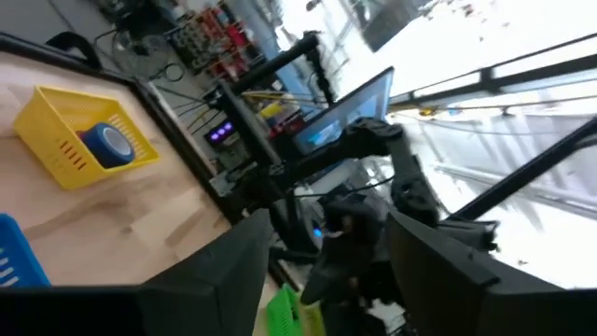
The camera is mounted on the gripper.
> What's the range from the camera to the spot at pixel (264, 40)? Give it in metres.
3.693 m
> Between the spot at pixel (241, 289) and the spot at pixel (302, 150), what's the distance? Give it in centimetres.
98.3 cm
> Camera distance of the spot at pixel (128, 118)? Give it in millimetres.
514 mm
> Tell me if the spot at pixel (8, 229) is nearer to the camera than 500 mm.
yes
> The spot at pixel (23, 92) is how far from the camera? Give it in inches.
17.0 in
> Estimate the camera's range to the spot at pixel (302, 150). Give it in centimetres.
105.2 cm
